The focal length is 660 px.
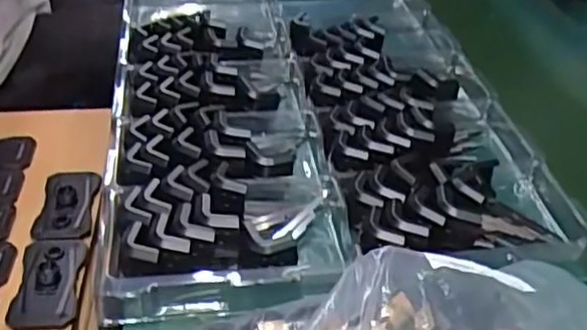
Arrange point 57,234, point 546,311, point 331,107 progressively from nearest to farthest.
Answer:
point 546,311 < point 331,107 < point 57,234

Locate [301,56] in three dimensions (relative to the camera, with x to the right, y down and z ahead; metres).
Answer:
(0.008, -0.113, 0.681)

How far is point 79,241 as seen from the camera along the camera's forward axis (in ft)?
2.16

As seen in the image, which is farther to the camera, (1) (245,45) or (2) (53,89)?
(2) (53,89)

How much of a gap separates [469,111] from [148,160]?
12.42 inches

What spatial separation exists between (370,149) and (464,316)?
185 millimetres

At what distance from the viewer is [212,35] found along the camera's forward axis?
678 millimetres

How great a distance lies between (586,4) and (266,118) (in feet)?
1.92

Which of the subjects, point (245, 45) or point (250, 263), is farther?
point (245, 45)

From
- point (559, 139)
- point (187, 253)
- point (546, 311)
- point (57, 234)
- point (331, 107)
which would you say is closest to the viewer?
point (546, 311)

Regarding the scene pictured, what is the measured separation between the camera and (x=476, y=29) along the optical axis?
3.175 ft

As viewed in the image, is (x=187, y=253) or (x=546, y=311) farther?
(x=187, y=253)

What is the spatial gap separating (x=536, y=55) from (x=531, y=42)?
0.071 feet

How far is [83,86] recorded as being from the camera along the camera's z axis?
951mm

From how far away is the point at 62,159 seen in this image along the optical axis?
0.76 m

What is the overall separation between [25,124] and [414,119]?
0.49 metres

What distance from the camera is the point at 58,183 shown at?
2.363 ft

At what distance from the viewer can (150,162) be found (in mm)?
512

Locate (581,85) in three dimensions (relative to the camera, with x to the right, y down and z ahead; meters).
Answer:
(0.395, -0.109, 0.910)

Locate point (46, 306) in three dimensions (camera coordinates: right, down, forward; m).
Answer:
(-0.223, 0.128, 0.588)

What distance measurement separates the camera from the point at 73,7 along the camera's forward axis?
3.673ft

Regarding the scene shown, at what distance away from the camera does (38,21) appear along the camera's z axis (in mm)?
1104

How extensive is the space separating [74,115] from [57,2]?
40.8 cm
